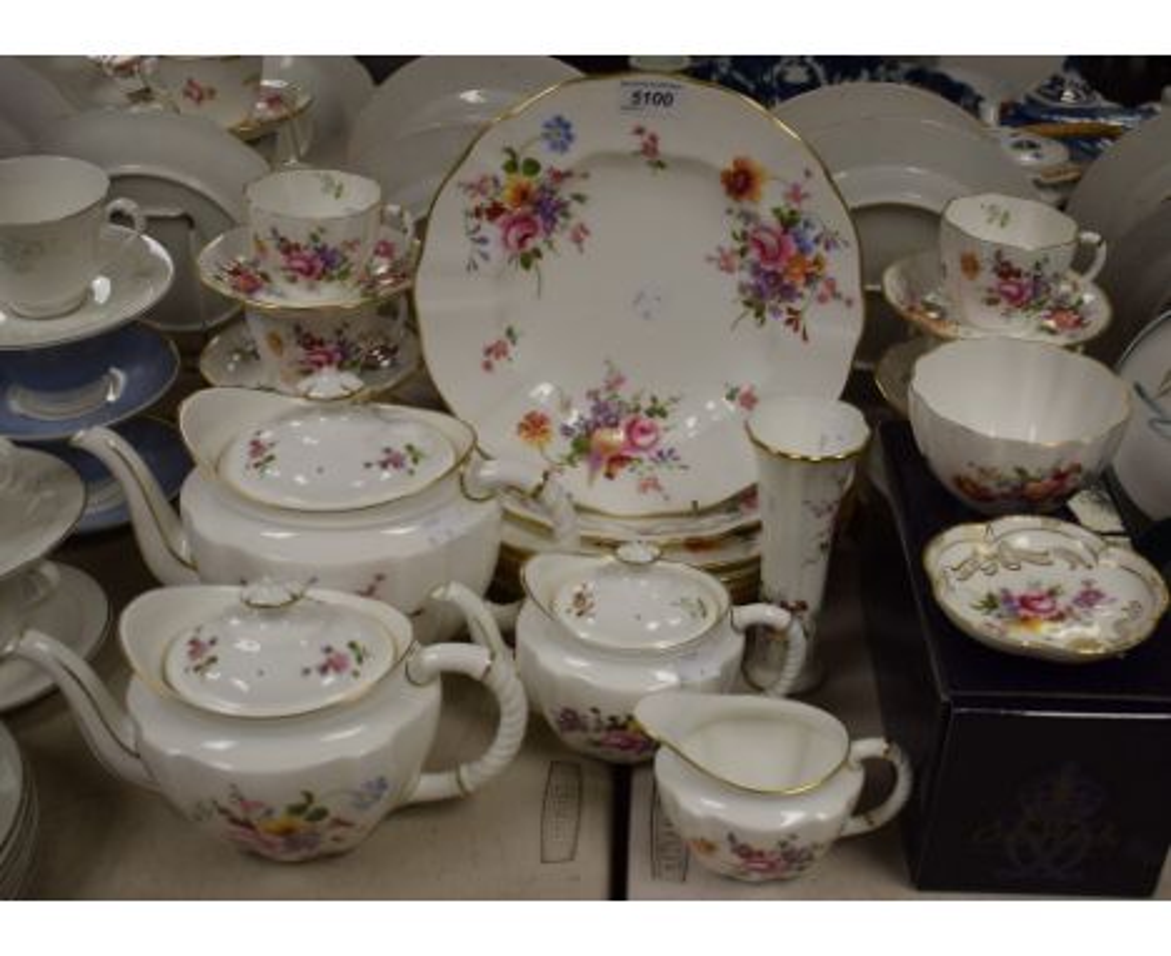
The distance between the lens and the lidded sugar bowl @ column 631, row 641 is 1099 mm.
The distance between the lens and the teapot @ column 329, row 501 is 1113 mm.
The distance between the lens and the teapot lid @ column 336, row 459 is 1124 mm.
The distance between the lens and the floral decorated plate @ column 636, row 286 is 1289 mm.
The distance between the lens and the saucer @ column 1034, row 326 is 1228 mm.
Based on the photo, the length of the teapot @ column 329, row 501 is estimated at 270 mm.
